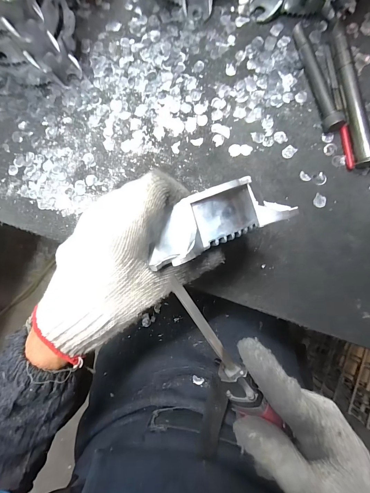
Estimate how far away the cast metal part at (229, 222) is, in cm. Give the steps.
Opposite edges: (151, 269), (296, 206)
Physical span ≈ 12.0 cm
Span in the image = √((296 - 151)² + (269 - 206)²) = 158 px
Focal length ≈ 260 px
Distance = focal length · physical span / span in the image = 260 · 12.0 / 158 = 19.7 cm
